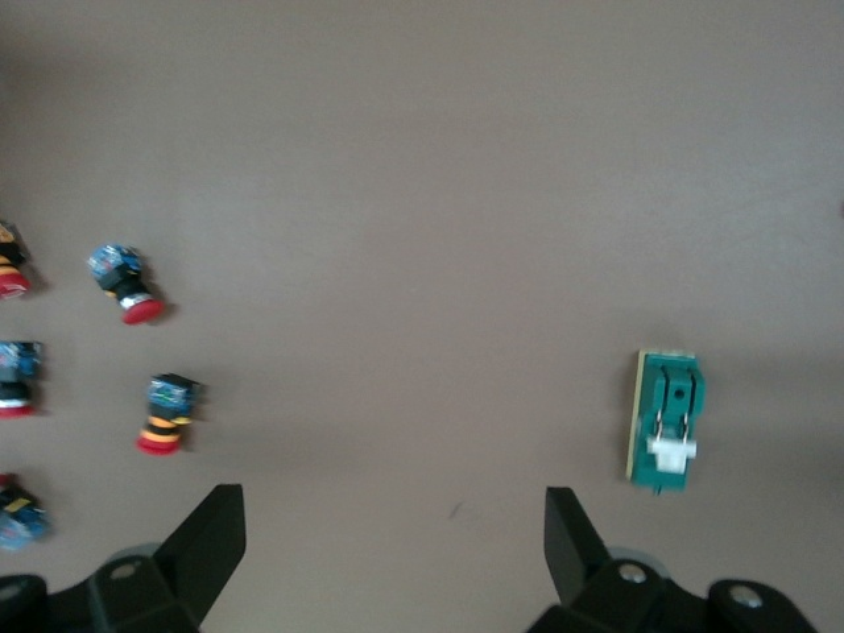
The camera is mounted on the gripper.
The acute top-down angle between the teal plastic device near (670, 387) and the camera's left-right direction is 86°.
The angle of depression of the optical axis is 83°.
